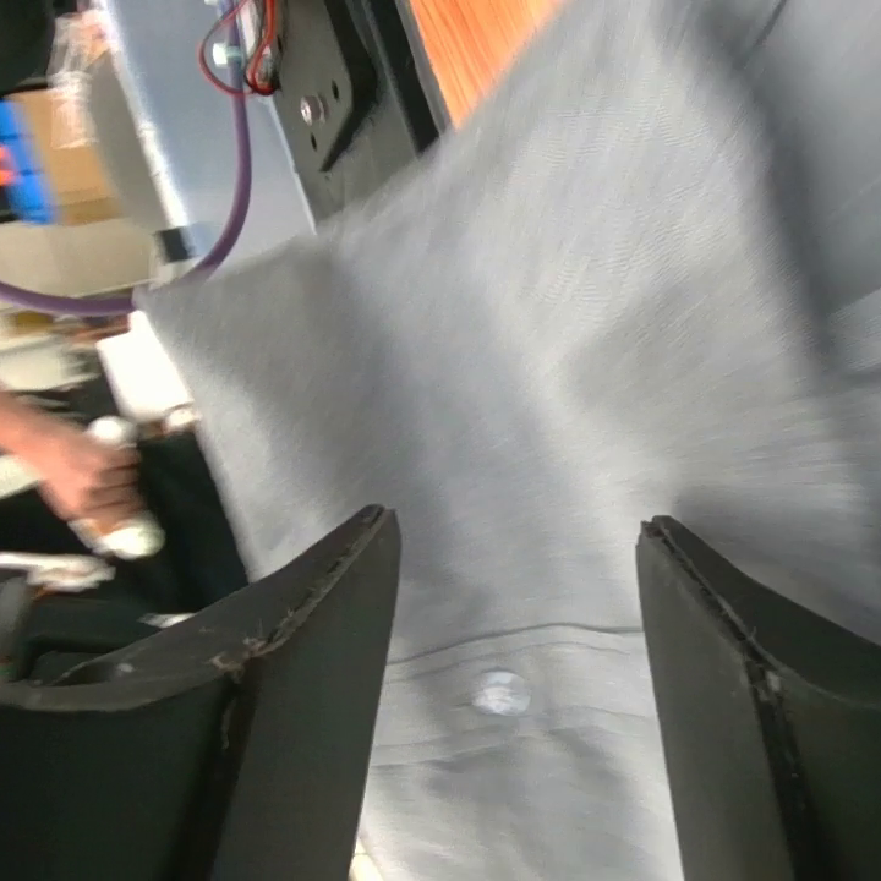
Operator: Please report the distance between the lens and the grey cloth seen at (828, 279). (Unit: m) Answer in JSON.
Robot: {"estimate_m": 0.135}
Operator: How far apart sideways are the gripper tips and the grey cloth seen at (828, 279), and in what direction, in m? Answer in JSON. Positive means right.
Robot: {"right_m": 0.054}
